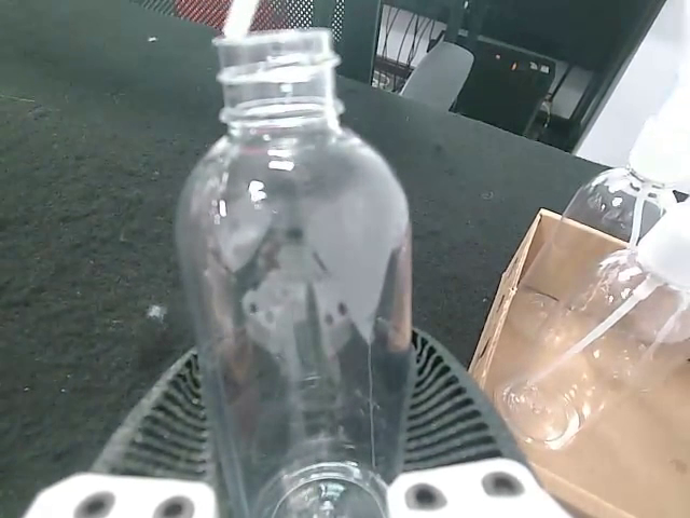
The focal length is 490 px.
<question>Seen from the camera, which is farther off, point x=40, y=282 or point x=510, y=155?</question>
<answer>Point x=510, y=155.</answer>
<question>Point x=137, y=474 — depth?</question>
<answer>0.102m.</answer>
<question>Depth to point x=148, y=433, please.</question>
<answer>0.112m.</answer>
<question>Estimate the distance between the camera and point x=38, y=413.</question>
<answer>0.202m.</answer>
<question>Tell me the distance from the viewpoint to point x=599, y=44.</question>
<answer>1.548m.</answer>
<question>What's the range from the camera to point x=478, y=222?</question>
<answer>0.336m.</answer>
